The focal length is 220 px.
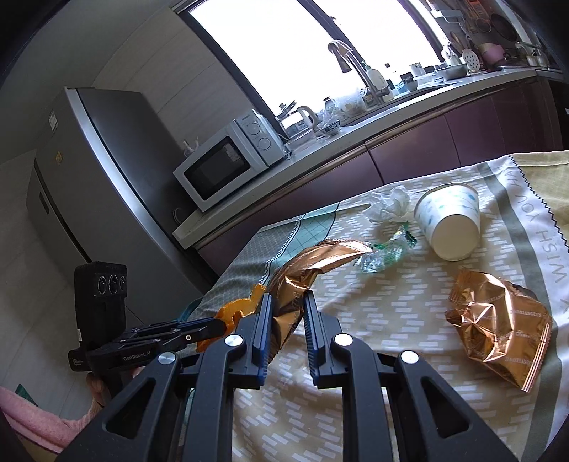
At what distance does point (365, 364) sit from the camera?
6.3cm

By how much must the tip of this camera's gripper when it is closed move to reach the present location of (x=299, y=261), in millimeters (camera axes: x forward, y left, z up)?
(11, -8, 27)

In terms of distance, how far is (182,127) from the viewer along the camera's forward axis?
1051 millimetres

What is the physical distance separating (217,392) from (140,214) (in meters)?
0.81

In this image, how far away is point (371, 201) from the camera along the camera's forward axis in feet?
1.12

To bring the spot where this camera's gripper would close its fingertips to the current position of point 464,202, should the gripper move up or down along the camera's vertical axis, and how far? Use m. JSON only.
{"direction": "up", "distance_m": 0.079}

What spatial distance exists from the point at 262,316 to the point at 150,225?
780mm

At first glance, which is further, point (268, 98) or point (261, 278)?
point (268, 98)

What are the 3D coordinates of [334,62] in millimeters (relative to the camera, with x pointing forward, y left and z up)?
(930, -291, 1097)

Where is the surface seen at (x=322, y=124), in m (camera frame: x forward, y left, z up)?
(0.984, -0.185, 0.621)

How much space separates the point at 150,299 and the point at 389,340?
98.7cm

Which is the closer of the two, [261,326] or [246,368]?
[246,368]

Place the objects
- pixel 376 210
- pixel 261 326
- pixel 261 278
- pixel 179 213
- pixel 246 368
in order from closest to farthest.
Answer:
pixel 246 368 < pixel 261 326 < pixel 376 210 < pixel 261 278 < pixel 179 213

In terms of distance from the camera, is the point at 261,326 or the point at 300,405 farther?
the point at 300,405

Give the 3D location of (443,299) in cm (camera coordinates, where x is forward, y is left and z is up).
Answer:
(15.2, -13.9, -4.7)

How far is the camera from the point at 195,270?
816 mm

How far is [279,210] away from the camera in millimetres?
706

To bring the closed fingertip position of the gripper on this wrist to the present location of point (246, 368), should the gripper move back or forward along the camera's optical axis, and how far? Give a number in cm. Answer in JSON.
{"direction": "back", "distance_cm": 6.1}

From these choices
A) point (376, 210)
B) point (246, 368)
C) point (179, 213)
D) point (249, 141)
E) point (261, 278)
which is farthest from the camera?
point (179, 213)

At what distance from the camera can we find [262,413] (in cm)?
16.0

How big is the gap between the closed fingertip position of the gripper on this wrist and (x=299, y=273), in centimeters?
2.2

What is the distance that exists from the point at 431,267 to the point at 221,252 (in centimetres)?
72.7

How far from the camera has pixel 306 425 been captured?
134mm

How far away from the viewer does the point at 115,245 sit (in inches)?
27.40

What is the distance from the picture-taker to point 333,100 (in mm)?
948

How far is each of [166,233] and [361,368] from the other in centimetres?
85.3

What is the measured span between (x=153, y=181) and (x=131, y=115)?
462 millimetres
